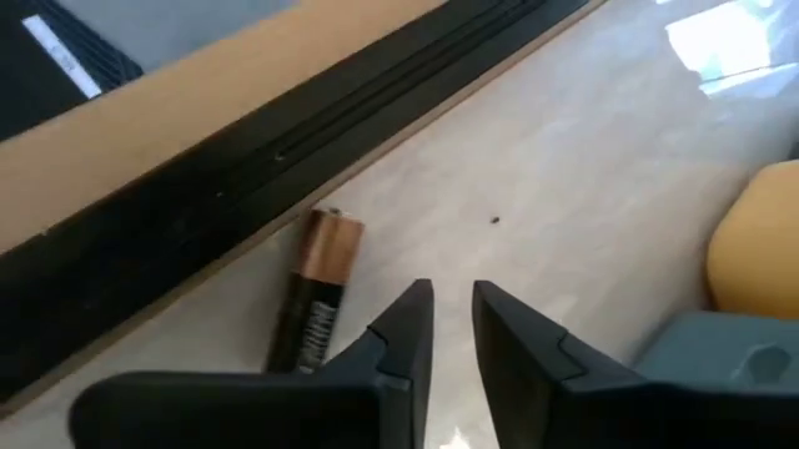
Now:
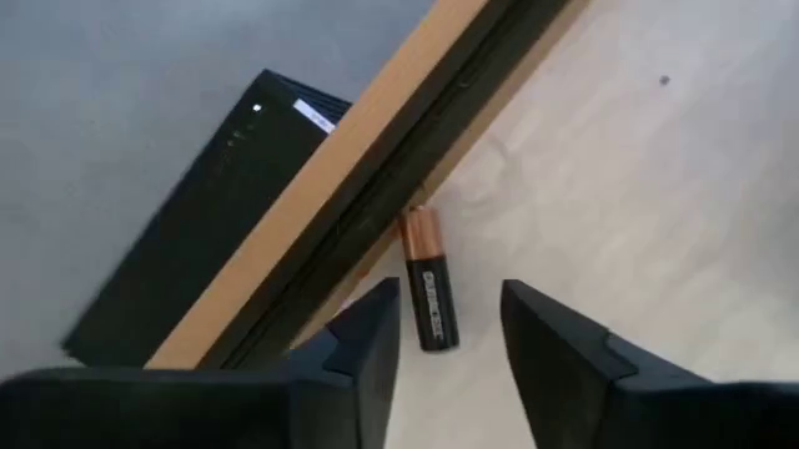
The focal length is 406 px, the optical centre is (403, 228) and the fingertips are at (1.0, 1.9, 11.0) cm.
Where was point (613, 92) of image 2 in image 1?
[448, 217]
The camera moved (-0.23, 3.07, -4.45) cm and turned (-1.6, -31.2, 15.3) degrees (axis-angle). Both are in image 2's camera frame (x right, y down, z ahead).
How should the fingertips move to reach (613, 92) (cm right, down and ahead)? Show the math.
In image 1: (448, 217)
Lens distortion: small
Without the rotation = (448, 217) rotated by (1.6, 31.2, -15.3) degrees = (704, 152)
Shift in x = 704 - 613 = 91 px
Pixels from centre = 704 - 403 = 301 px
Depth = (focal length * move right - pixels from centre * move ahead) / shift = (406 * (-0.23) - 301 * (-4.45)) / 91 = (-93.38 - (-1339.45)) / 91 = 1246.07 / 91 = 13.7 cm
Right of the camera = (x - centre x) * depth / focal length = (613 - 403) * 13.7 / 406 = 7.1 cm
Down from the camera = (y - centre y) * depth / focal length = (92 - 228) * 13.7 / 406 = -4.6 cm
Offset = (right, down, depth) - fingertips = (7.1, -4.6, 13.7) - (1.0, 1.9, 11.0) = (6.1, -6.5, 2.7) cm
If I closed now, would that point be between the fingertips? no
